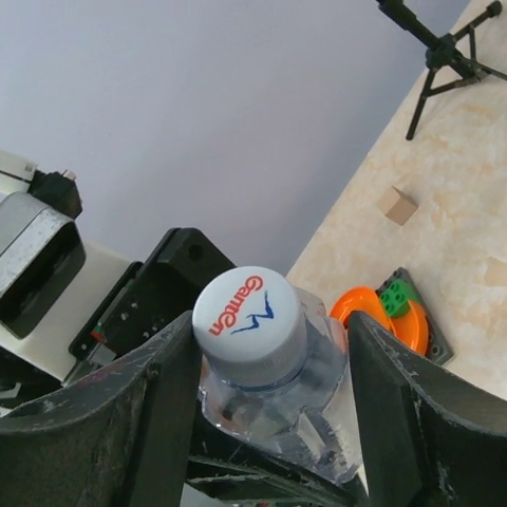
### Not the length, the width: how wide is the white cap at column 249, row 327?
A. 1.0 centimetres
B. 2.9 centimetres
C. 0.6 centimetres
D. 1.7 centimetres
B

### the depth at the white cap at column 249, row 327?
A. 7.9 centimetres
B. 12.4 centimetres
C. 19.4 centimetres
B

